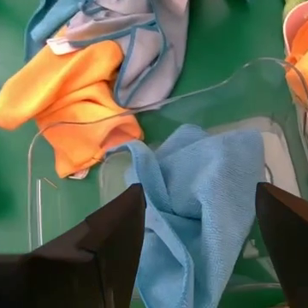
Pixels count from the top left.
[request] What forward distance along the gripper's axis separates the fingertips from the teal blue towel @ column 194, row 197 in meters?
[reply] approximately 0.106 m
